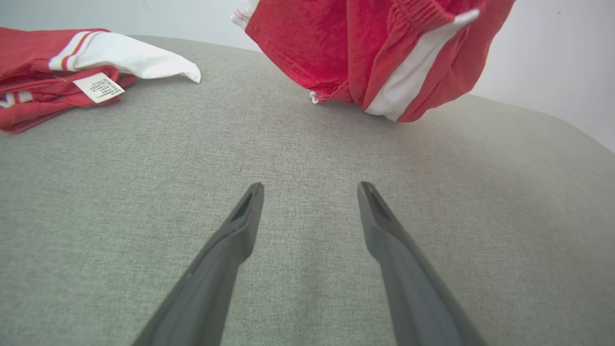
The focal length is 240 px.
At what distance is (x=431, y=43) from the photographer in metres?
0.17

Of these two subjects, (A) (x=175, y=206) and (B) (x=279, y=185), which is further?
(B) (x=279, y=185)

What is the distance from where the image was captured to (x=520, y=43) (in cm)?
58.6

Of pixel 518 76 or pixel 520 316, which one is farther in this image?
pixel 518 76

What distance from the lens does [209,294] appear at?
0.06 m

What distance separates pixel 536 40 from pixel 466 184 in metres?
0.69

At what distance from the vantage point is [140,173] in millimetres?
175

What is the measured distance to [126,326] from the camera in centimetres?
12.0

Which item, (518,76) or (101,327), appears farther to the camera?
(518,76)

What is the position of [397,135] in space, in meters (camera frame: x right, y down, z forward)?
(0.106, -0.058, 0.271)

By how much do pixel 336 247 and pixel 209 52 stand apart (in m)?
0.35

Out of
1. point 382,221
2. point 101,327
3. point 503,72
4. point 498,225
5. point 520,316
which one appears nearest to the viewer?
point 382,221

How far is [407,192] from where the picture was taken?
213 mm

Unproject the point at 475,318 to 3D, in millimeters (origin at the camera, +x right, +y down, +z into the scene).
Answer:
(117, 93, 156)

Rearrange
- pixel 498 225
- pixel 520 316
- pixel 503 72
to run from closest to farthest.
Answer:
pixel 520 316 → pixel 498 225 → pixel 503 72

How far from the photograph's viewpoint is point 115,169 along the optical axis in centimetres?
17.3

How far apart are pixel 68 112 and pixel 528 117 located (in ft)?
2.26

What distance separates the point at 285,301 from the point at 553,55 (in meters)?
0.95

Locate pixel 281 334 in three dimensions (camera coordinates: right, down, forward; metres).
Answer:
(-0.014, 0.086, 0.132)

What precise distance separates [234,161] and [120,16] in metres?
0.65

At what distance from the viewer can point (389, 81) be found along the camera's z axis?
206 mm

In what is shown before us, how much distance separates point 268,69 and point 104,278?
12.28 inches

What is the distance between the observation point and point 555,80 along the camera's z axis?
648 millimetres
